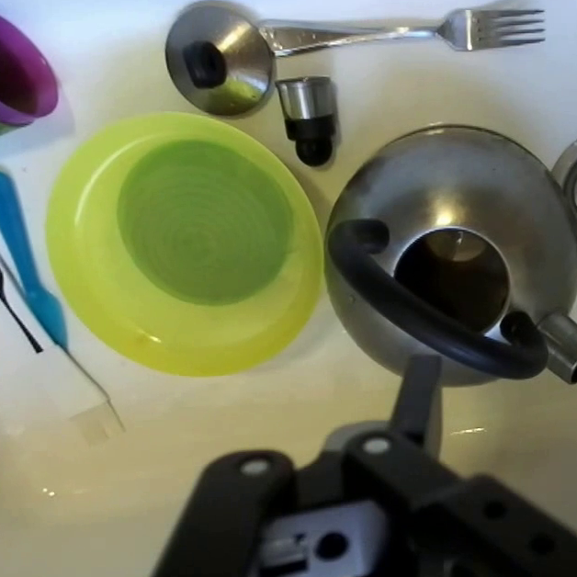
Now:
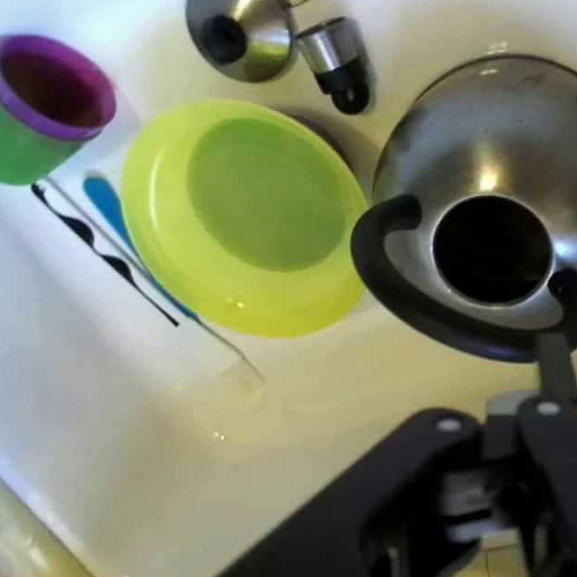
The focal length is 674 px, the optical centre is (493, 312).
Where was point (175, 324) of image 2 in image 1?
[37, 350]
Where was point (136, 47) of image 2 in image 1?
[100, 57]
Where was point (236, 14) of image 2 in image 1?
[222, 46]
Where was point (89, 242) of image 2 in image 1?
out of view
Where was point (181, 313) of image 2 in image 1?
[48, 339]
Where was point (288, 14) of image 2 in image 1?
[271, 62]
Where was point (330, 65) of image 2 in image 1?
[304, 114]
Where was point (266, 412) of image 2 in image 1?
[116, 470]
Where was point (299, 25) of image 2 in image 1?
[279, 74]
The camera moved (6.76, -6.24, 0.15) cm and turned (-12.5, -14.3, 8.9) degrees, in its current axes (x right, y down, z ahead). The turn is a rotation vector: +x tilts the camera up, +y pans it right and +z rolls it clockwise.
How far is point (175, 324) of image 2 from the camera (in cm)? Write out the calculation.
In image 1: (37, 350)
Lens distortion: small
Without the rotation = (37, 350) rotated by (12.5, 14.3, -8.9) degrees = (249, 256)
Disparity in x = 249 − 175 = 74 px
Pixels from centre = 249 − 493 = -244 px
Depth = (focal length × move right − pixels from centre × move ahead) / disparity = (674 × 6.76 − (-244) × 0.15) / 74 = (4556.24 − (-36.6)) / 74 = 4592.84 / 74 = 62.1 cm
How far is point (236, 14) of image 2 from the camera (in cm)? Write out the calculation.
In image 1: (222, 46)
Lens distortion: small
Without the rotation = (222, 46) rotated by (12.5, 14.3, -8.9) degrees = (335, -78)
Disparity in x = 335 − 236 = 99 px
Pixels from centre = 335 − 493 = -158 px
Depth = (focal length × move right − pixels from centre × move ahead) / disparity = (674 × 6.76 − (-158) × 0.15) / 99 = (4556.24 − (-23.7)) / 99 = 4579.94 / 99 = 46.3 cm
